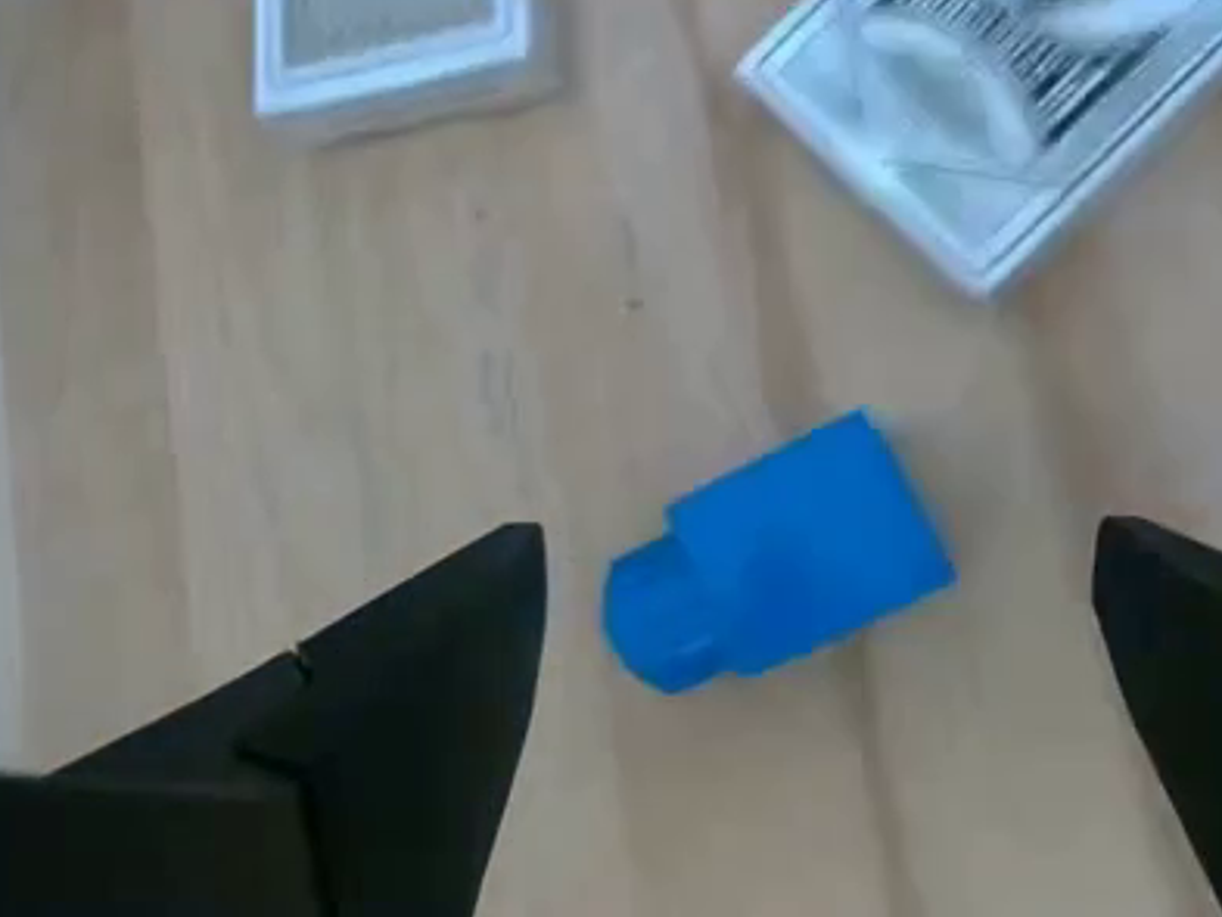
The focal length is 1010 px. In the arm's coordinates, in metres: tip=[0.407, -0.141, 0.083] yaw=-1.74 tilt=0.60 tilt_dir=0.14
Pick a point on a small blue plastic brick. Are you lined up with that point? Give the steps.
Small blue plastic brick: pixel (797, 551)
Where the gripper would land, going straight down: (854, 568)
Error right in the image ~ -0.010 m
Error up in the image ~ 0.002 m
Image right, in the arm's axes = (cos(yaw), sin(yaw)) = (cos(-1.74), sin(-1.74)) = (-0.168, -0.986)
Image up, in the arm's axes = (-sin(yaw), cos(yaw)) = (0.986, -0.168)
Move = error right * image right + error up * image up = -0.010 * (-0.168, -0.986) + 0.002 * (0.986, -0.168) = (0.004, 0.010) m
Goal = tip + move = (0.407, -0.141) + (0.004, 0.010) = (0.411, -0.131) m
Distance to move = sqrt(0.004**2 + 0.010**2) = 0.011 m
Lined up (within 0.02 m)? 0.011 < 0.02, so yes
